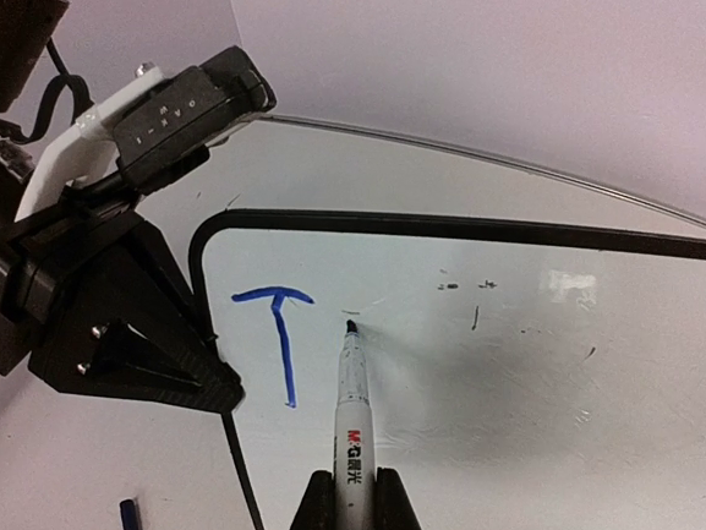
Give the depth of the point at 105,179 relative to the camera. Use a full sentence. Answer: In this image, the depth of the point at 105,179 is roughly 0.134 m.
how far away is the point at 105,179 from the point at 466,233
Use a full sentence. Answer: Between the point at 466,233 and the point at 105,179, the distance is 0.126 m.
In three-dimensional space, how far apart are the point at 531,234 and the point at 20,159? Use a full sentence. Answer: The 3D distance between the point at 531,234 and the point at 20,159 comes to 0.188 m.
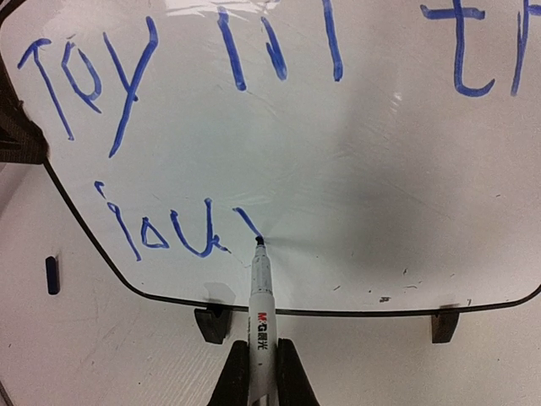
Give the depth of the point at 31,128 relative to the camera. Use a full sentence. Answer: In this image, the depth of the point at 31,128 is roughly 0.119 m.
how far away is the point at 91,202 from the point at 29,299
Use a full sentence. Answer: Between the point at 29,299 and the point at 91,202, the distance is 0.236 m.
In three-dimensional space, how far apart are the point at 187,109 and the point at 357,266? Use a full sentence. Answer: The 3D distance between the point at 187,109 and the point at 357,266 comes to 0.114 m.
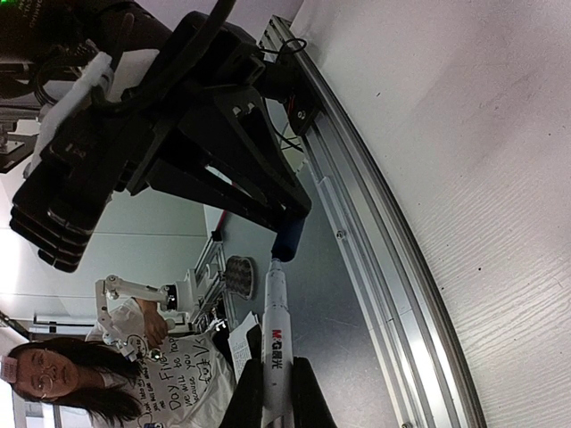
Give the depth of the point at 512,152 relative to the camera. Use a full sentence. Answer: In this image, the depth of the point at 512,152 is roughly 0.201 m.
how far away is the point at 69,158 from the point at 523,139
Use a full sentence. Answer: Between the point at 523,139 and the point at 69,158, the distance is 0.285 m.
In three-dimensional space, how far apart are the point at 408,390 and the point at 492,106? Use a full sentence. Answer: The 3D distance between the point at 408,390 and the point at 492,106 comes to 0.287 m.
